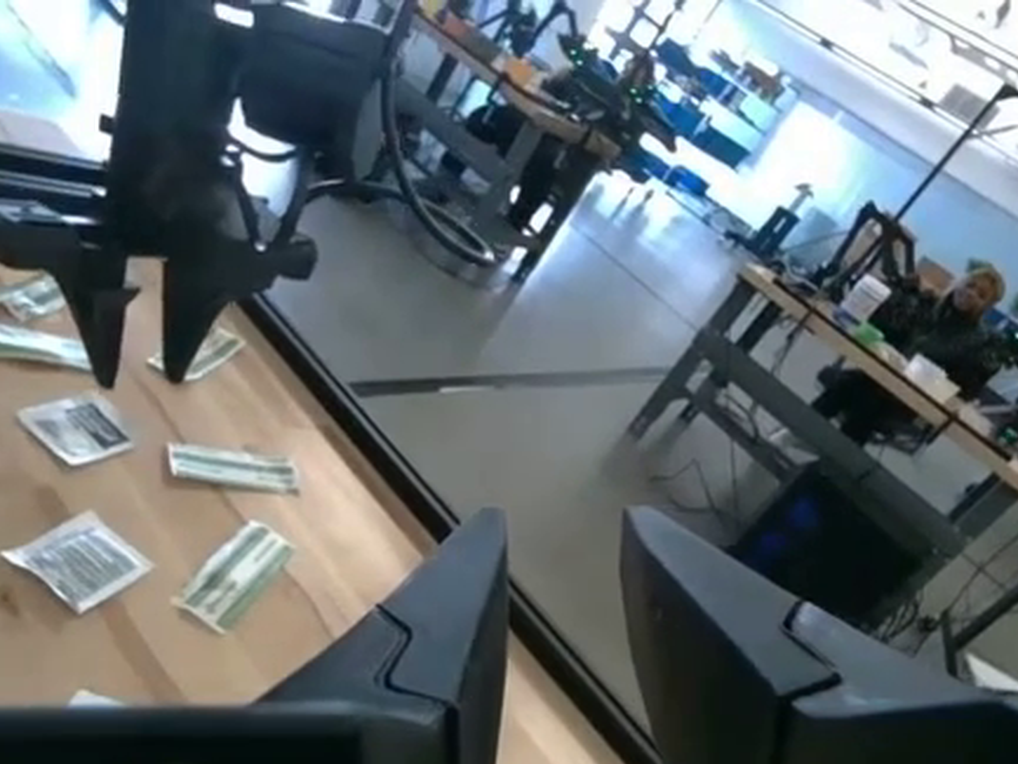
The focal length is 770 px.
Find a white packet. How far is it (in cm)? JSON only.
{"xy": [81, 560], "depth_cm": 39.6}
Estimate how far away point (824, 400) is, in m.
2.839
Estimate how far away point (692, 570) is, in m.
0.084
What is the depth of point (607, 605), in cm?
222.3
